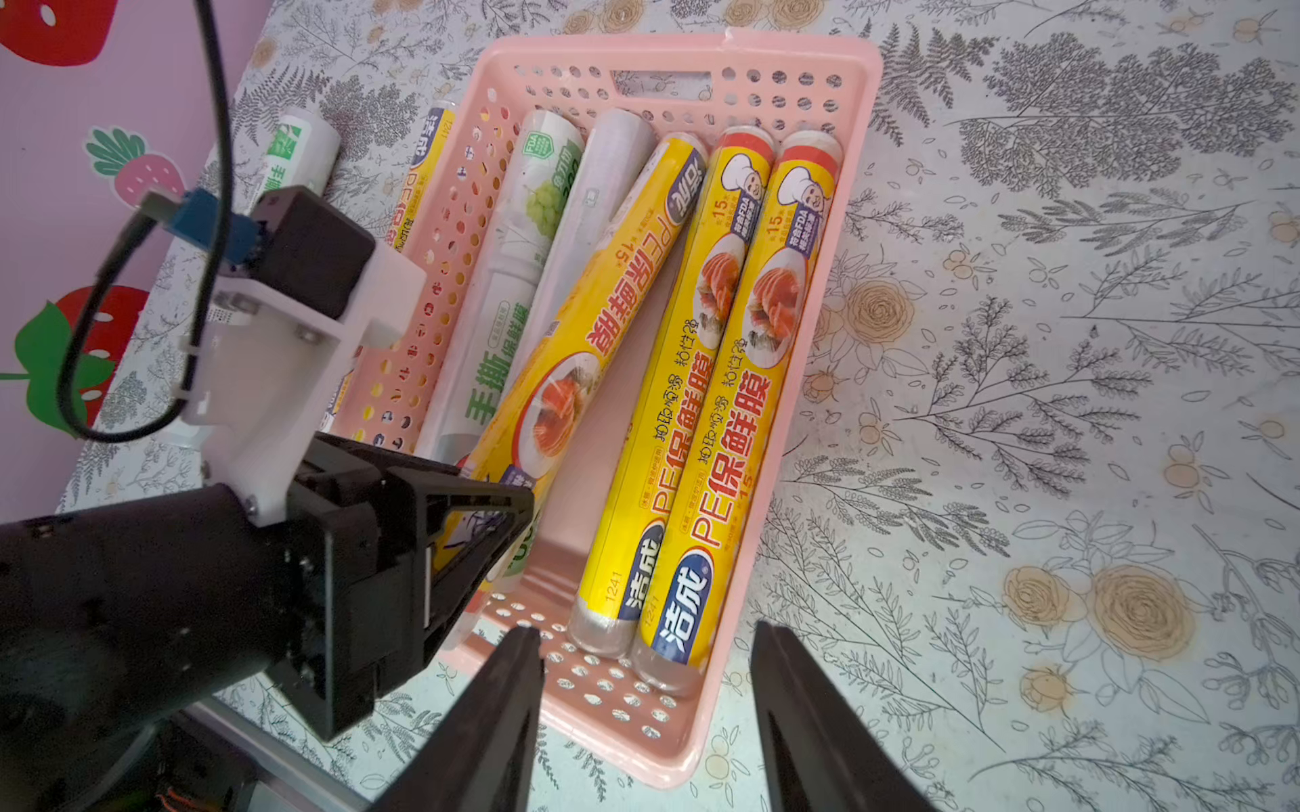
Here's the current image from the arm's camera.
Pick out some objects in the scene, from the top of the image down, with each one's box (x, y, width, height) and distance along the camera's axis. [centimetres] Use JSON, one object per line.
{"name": "pink plastic basket", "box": [333, 29, 549, 759], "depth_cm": 28.2}
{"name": "green and white roll", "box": [248, 107, 93, 103], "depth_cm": 42.2}
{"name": "green and white roll", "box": [414, 110, 170, 355], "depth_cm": 30.6}

